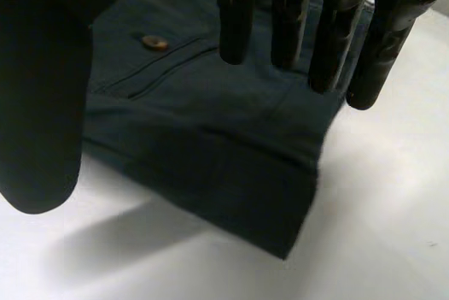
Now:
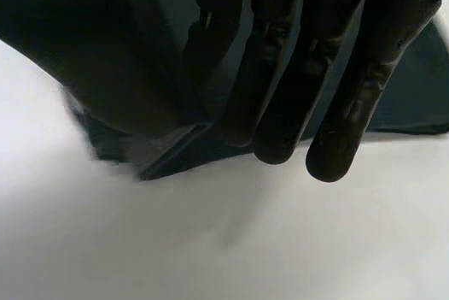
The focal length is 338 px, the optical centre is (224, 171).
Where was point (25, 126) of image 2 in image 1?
out of view
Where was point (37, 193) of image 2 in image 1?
out of view
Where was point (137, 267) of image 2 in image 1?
out of view
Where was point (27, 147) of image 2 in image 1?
out of view
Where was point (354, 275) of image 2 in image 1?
out of view
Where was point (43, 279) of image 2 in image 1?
out of view
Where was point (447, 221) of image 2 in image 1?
out of view
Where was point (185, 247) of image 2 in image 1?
out of view
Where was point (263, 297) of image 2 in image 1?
out of view
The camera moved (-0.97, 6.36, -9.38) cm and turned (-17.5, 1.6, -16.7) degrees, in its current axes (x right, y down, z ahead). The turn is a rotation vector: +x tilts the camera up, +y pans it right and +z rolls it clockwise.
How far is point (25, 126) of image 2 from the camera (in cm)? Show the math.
Match in image 1: out of view, so can't triangulate
Estimated depth ≈ 24.3 cm
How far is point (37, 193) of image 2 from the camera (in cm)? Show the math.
Match in image 1: out of view, so can't triangulate
Estimated depth ≈ 23.5 cm
